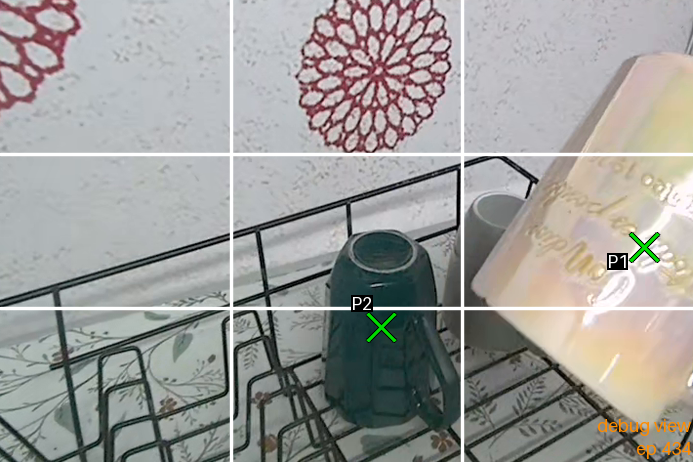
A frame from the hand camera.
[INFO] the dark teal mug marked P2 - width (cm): 7.6
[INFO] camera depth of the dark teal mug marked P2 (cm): 42.6
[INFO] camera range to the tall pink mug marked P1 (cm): 19.7
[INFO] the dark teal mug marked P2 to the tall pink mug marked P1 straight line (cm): 25.7
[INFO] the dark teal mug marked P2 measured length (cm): 13.1
